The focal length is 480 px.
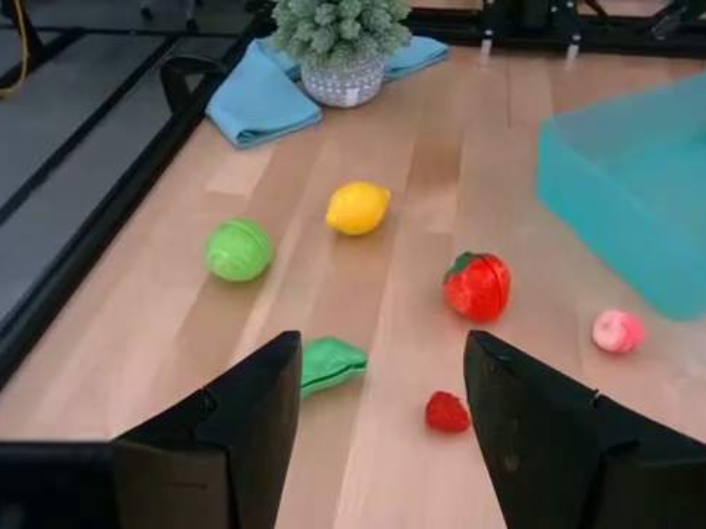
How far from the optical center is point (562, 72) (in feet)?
1.929

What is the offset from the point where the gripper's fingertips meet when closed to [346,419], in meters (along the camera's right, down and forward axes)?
(-0.012, 0.077, 0.189)

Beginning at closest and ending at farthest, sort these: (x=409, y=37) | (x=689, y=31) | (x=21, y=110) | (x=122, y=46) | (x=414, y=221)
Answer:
1. (x=414, y=221)
2. (x=409, y=37)
3. (x=689, y=31)
4. (x=21, y=110)
5. (x=122, y=46)

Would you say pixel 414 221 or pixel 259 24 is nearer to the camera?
pixel 414 221

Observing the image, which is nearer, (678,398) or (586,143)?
(678,398)

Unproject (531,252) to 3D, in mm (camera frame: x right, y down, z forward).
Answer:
(145, -10, 390)

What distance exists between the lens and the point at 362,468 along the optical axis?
278mm

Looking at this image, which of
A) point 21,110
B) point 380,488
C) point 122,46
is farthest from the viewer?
point 122,46

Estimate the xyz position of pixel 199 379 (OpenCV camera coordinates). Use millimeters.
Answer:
(-104, 78, 319)

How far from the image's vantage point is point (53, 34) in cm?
272.4

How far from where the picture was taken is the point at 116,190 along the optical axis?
0.428 m

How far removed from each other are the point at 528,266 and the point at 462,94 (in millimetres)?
267

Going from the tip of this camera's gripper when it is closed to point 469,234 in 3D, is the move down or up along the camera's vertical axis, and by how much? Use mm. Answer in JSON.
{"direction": "up", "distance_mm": 46}

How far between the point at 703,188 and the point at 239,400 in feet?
1.654

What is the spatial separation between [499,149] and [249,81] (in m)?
0.295

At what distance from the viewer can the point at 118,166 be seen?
6.077ft

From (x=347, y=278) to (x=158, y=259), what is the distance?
160mm

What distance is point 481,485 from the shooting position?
270 millimetres

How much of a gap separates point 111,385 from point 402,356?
19.9 centimetres

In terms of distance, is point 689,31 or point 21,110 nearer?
point 689,31

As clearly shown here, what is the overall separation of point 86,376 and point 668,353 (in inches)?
15.68

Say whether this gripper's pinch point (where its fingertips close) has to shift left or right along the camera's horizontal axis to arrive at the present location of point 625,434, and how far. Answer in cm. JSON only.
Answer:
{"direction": "right", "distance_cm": 2.8}

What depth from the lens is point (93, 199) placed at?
1.735m

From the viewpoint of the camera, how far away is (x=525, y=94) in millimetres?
553

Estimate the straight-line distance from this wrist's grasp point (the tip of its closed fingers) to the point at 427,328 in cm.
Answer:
23.9

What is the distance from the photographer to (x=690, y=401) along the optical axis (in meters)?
0.301

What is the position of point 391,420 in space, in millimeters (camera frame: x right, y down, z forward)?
(24, 98, 297)
